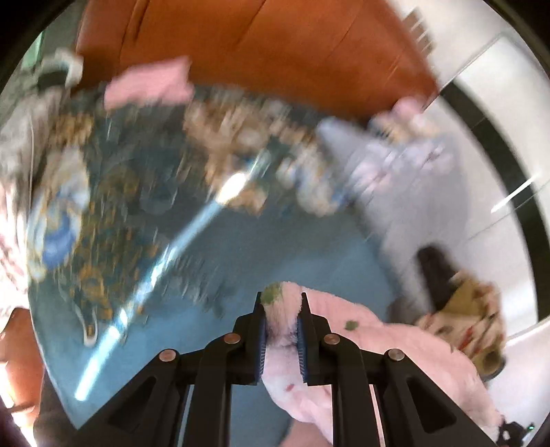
**I'd like to know which is nearer the camera: point column 348, row 270 or the teal floral bedspread at column 241, row 261.**
The teal floral bedspread at column 241, row 261

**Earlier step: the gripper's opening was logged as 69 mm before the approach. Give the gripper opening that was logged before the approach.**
69 mm

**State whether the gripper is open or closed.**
The gripper looks nearly closed, with pale pink fabric between its fingertips.

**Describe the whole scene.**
A black two-fingered gripper is over a bed with a blue-green patterned cover, with pale pink fabric at its fingertips. A bright streak of light runs across the cover, and more crumpled cloth lies around the edges. A reddish-brown surface is visible at the top.

**What's the spatial distance between point column 217, row 121 and point column 348, row 270? A rough figure will do.**
16 in

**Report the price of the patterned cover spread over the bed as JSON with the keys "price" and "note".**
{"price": null, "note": "The price can't be told from the photo."}

